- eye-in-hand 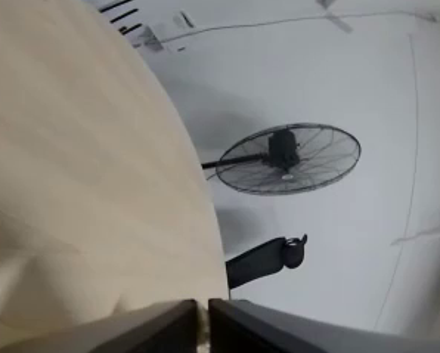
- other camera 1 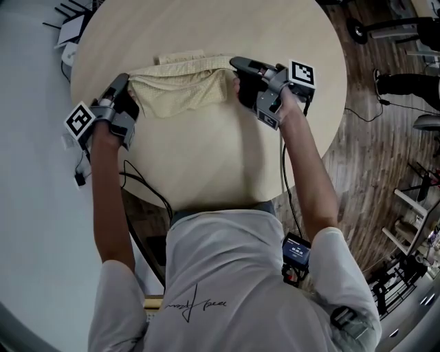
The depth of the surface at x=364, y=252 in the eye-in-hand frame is 5.6 feet.
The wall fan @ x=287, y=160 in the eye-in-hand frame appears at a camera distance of 3.9 feet.
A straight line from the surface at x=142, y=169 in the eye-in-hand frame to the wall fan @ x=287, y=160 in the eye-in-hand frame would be 3.3 feet long.
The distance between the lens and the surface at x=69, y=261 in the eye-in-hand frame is 0.4 feet.
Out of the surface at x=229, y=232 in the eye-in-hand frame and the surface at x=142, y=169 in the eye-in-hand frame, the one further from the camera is the surface at x=229, y=232 in the eye-in-hand frame.
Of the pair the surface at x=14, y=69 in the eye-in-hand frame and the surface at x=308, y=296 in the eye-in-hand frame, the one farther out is the surface at x=308, y=296 in the eye-in-hand frame.
